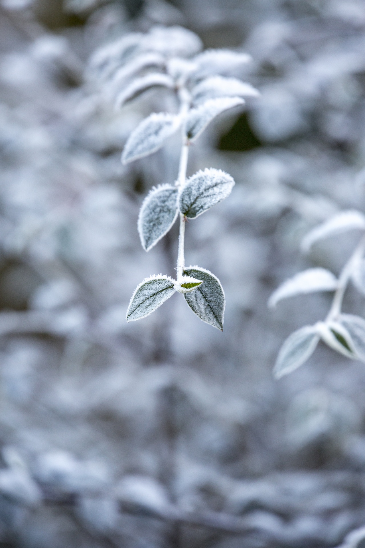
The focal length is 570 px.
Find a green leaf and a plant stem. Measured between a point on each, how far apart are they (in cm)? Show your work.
Green leaf: pixel (157, 215), depth ~ 20.0 cm
Plant stem: pixel (182, 179), depth ~ 20.2 cm
Offset in the image plane ~ 1.5 cm
Depth offset = 20.2 - 20.0 = 0.2 cm
Distance = sqrt(offset in the image plane**2 + depth offset**2) = sqrt(1.5**2 + 0.2**2) = 1.5 cm
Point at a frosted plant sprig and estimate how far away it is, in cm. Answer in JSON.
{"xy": [192, 118], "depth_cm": 21.0}
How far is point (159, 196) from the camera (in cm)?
20.2
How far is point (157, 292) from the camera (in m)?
0.189
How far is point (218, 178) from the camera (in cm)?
19.7
